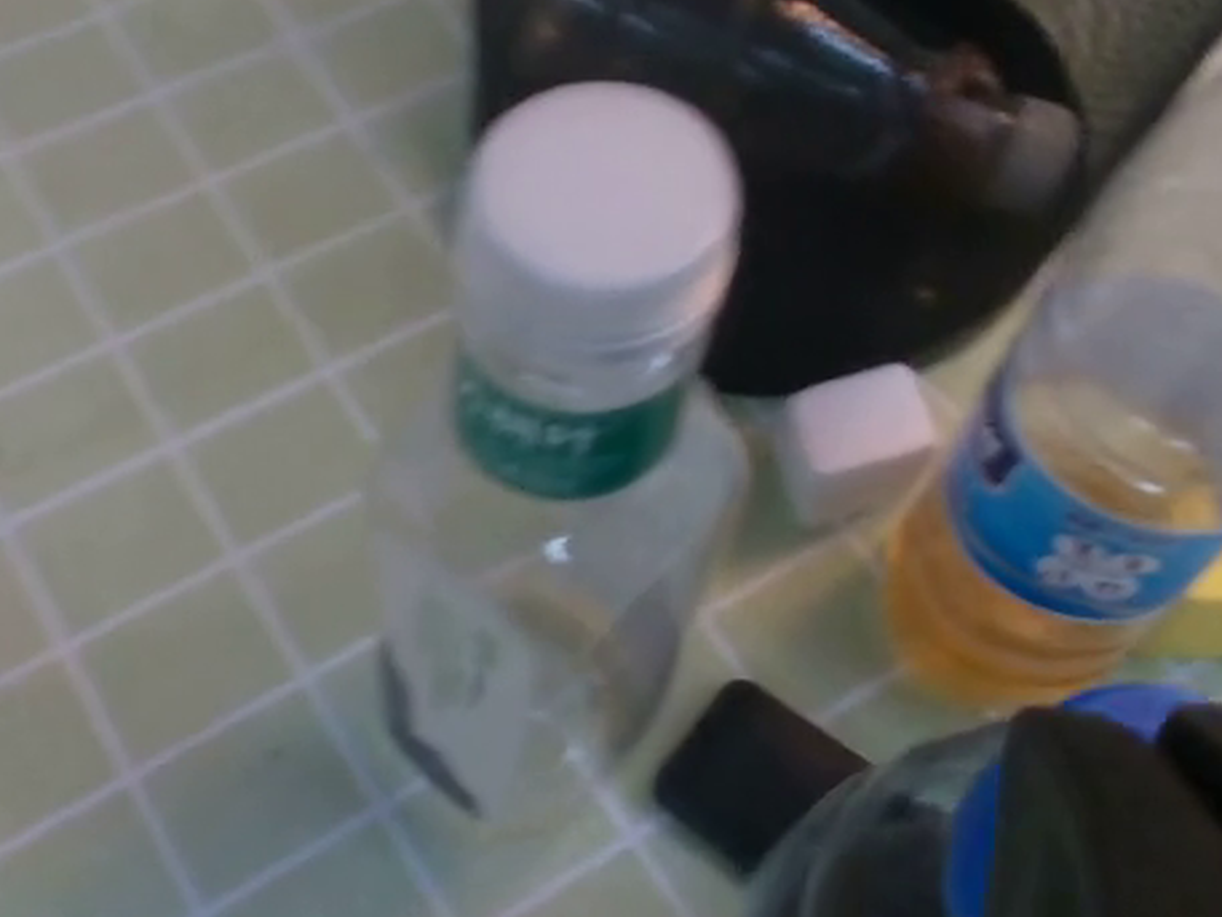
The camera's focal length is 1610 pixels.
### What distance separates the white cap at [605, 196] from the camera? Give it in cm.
From the viewpoint of this photo, the white cap at [605, 196] is 22.9 cm away.

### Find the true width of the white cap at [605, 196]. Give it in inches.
From the image, the width of the white cap at [605, 196] is estimated at 1.6 in.

